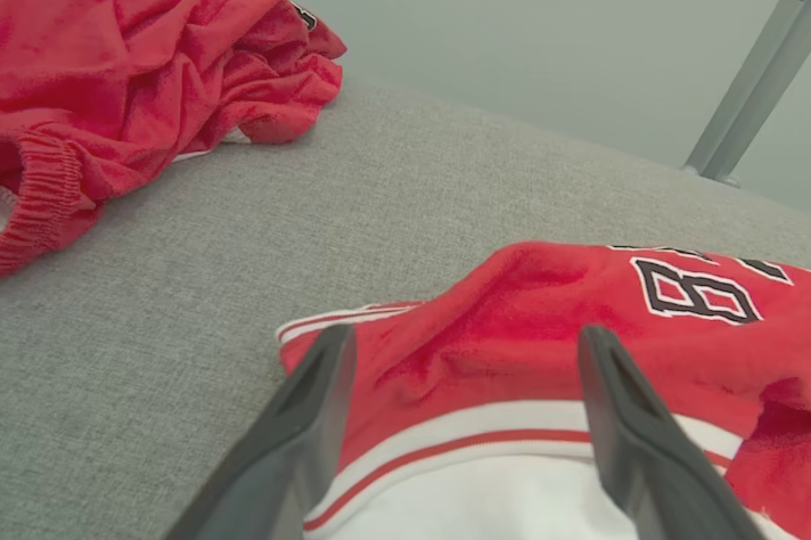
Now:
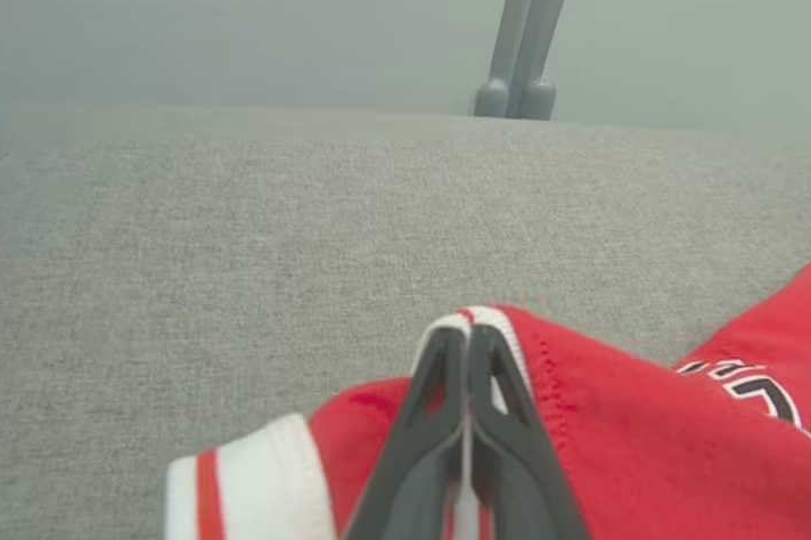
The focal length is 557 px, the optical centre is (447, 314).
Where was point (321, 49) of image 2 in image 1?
[556, 111]
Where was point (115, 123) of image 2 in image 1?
[468, 109]
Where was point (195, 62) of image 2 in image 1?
[459, 97]
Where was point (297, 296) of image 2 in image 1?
[598, 231]
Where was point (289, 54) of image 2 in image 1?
[531, 108]
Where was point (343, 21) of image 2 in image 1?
[581, 93]
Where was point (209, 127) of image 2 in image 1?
[526, 127]
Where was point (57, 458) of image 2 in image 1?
[470, 262]
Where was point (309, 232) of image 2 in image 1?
[600, 201]
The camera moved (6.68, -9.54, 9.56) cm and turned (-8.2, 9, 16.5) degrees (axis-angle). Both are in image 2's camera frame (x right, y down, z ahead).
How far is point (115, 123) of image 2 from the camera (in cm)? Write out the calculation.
Same point in image 1: (468, 109)
Lens distortion: small
With the camera's turn undone = (468, 109) rotated by (8.2, -9, -16.5) degrees = (303, 26)
Shift in x = 303 - 115 = 188 px
Pixels from centre = 303 - 447 = -144 px
Depth = (focal length * move right - pixels from centre * move ahead) / shift = (557 * 6.68 - (-144) * 9.56) / 188 = (3720.76 - (-1376.64)) / 188 = 5097.4 / 188 = 27.1 cm
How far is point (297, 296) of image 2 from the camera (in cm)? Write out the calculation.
Same point in image 1: (598, 231)
Lens distortion: small
With the camera's turn undone = (598, 231) rotated by (8.2, -9, -16.5) degrees = (471, 123)
Shift in x = 471 - 297 = 174 px
Pixels from centre = 471 - 447 = 24 px
Depth = (focal length * move right - pixels from centre * move ahead) / shift = (557 * 6.68 - 24 * 9.56) / 174 = (3720.76 - 229.44) / 174 = 3491.32 / 174 = 20.1 cm
